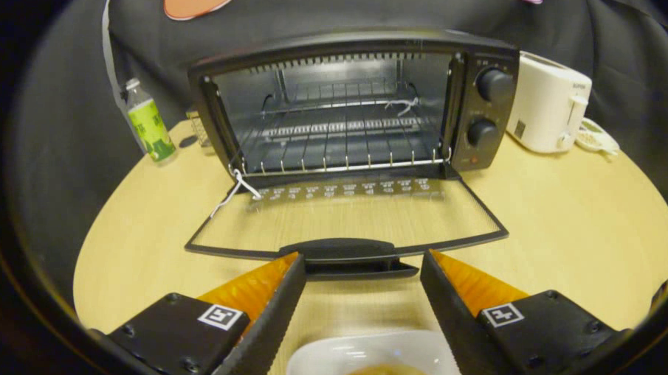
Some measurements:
(1) From the camera's point of view, is the spot at pixel 556,243 or the spot at pixel 249,40 farther away? Return JSON.
Solution: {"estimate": "spot at pixel 249,40"}
(2) What distance separates the spot at pixel 267,48 from the camera? Report lengths in centimetres. Return JSON.
Solution: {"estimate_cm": 16.5}
(3) Please report the distance between the lens and the spot at pixel 387,211. Report lengths in centimetres. Return JSON.
Solution: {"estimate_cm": 26.3}
(4) The spot at pixel 429,22 and the spot at pixel 176,138: distance? Report lengths in centimetres. Return JSON.
Solution: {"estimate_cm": 70.7}
(5) Find the distance between the spot at pixel 193,35 and the camera. Report lengths in centimetres. Return JSON.
Solution: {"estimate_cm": 42.8}
(6) I'd like the distance from the camera to the spot at pixel 176,138. Report lengths in centimetres. Return JSON.
Solution: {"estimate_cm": 49.8}
(7) Please report the distance between the lens and the spot at pixel 429,22. Report lengths in centimetres. Return JSON.
Solution: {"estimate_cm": 42.0}
